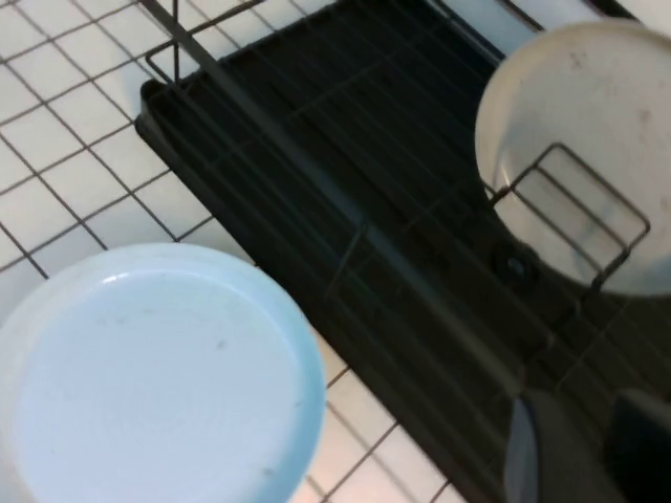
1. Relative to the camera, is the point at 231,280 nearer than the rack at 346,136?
yes
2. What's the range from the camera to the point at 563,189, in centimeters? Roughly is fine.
48 cm
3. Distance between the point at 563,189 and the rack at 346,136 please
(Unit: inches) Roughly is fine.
7 in
